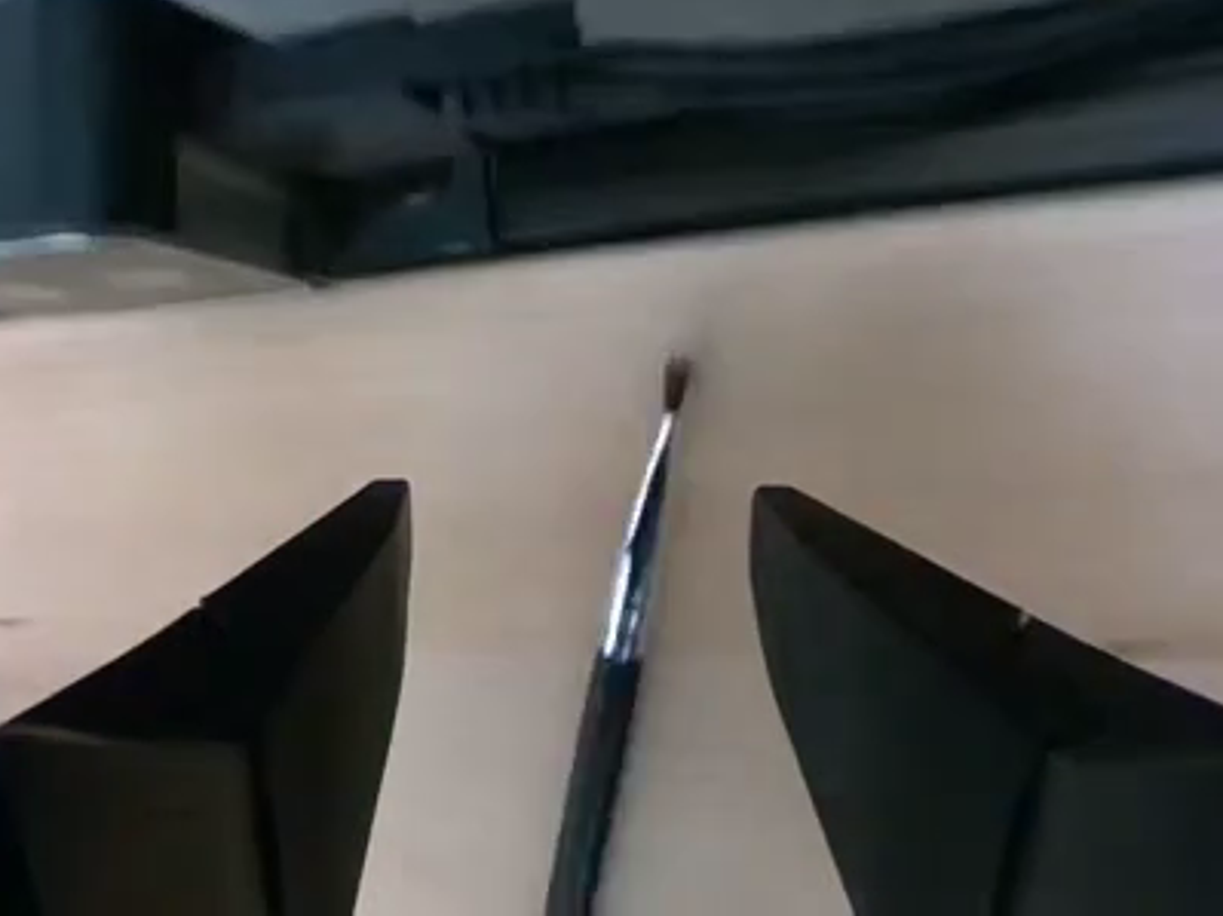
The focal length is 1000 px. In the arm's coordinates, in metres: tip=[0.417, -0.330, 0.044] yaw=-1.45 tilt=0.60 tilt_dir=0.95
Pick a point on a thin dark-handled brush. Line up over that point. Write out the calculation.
Thin dark-handled brush: at (629, 577)
Spot straight below the gripper: (657, 526)
Offset right in the image: about -0.004 m
Offset up in the image: about -0.007 m
Image right, in the arm's axes = (cos(yaw), sin(yaw)) = (cos(-1.45), sin(-1.45)) = (0.121, -0.993)
Image up, in the arm's axes = (-sin(yaw), cos(yaw)) = (0.993, 0.121)
Move = offset right * image right + offset up * image up = -0.004 * (0.121, -0.993) + (-0.007) * (0.993, 0.121) = (-0.007, 0.003) m
New position = tip + move = (0.417, -0.330) + (-0.007, 0.003) = (0.410, -0.327) m
Distance to move = sqrt((-0.007)^2 + 0.003^2) = 0.008 m
Lined up before the move (within 0.02 m)? 0.008 < 0.02, so yes
